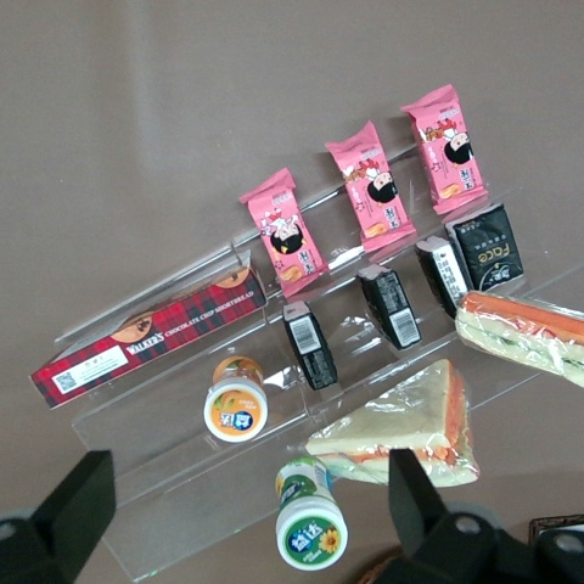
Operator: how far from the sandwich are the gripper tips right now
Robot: Roughly 0.304 meters
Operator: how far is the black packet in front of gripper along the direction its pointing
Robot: Roughly 0.298 meters
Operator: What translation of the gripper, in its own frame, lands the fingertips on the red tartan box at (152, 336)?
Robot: 0.119 meters left, then 0.026 meters down, then 0.292 meters forward
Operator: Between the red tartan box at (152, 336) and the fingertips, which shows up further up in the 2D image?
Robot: The red tartan box at (152, 336)
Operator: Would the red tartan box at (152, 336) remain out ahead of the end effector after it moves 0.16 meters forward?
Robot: Yes
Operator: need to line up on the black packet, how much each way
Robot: 0.199 meters right, then 0.059 meters up
